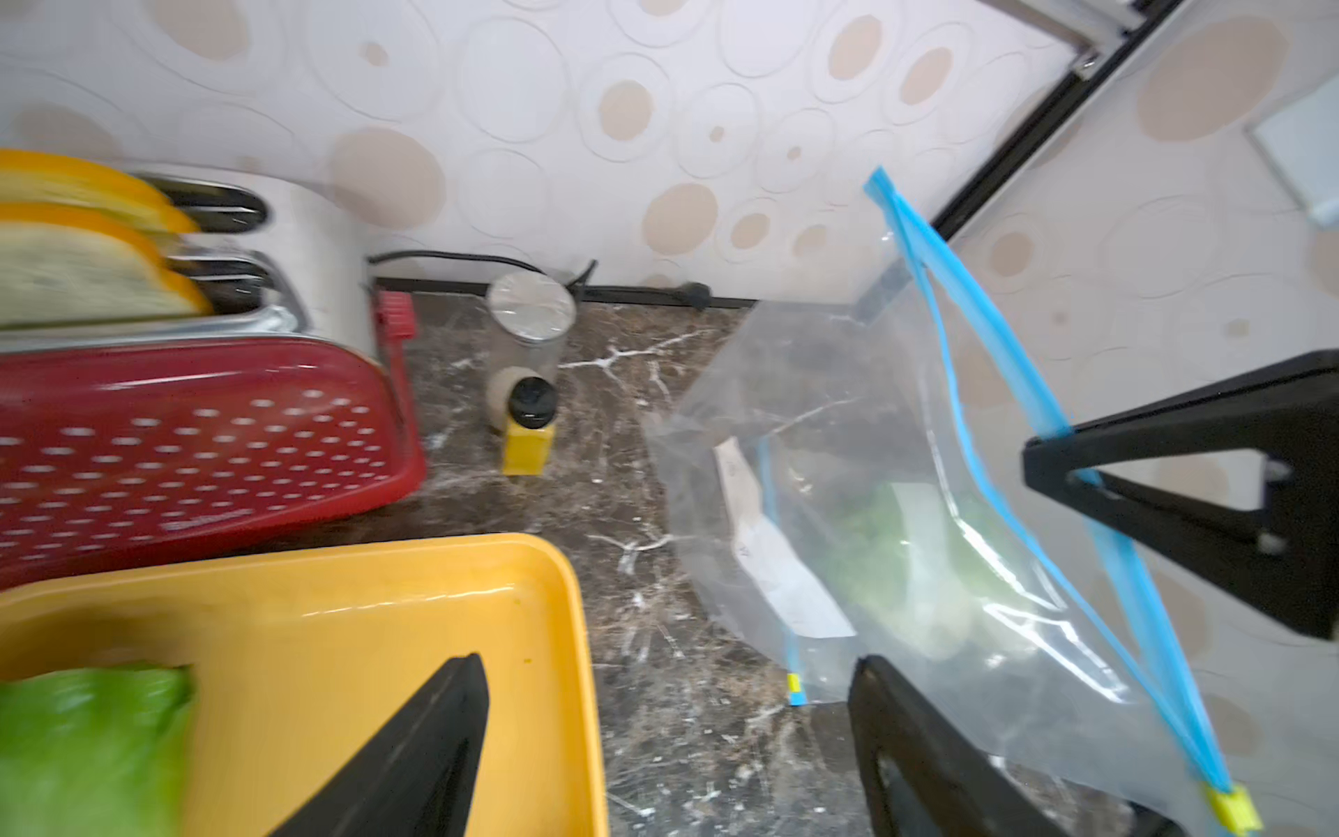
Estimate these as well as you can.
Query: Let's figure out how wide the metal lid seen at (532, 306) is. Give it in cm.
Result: 7.1 cm
